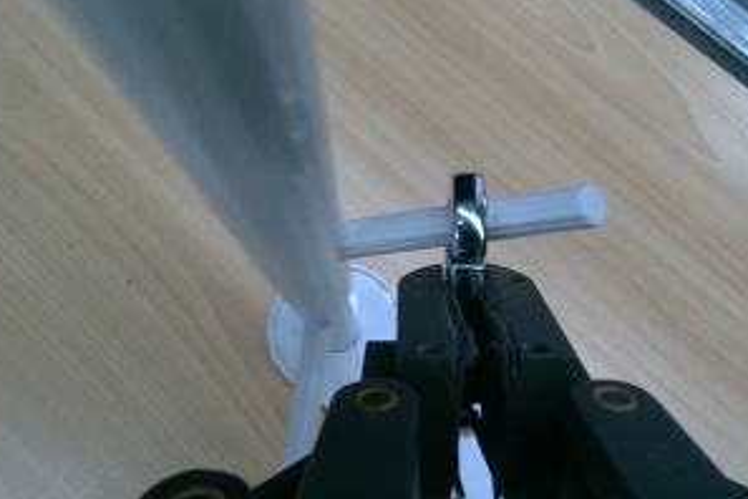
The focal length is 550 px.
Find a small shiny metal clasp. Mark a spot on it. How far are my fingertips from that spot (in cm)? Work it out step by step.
Where the fingertips would meet: pixel (457, 311), depth ≈ 11.2 cm
Small shiny metal clasp: pixel (464, 253), depth ≈ 10.4 cm
Ahead = object depth − fingertip depth = 10.4 − 11.2 = -0.8 cm
Right of the fingertips ≈ 0.1 cm
Down from the fingertips ≈ -1.1 cm
Total distance = √(ahead² + right² + down²) = √((-0.8)² + 0.1² + (-1.1)²) = 1.4 cm
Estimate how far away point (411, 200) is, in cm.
26.3
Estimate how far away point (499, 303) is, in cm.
9.3
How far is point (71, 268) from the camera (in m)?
0.247
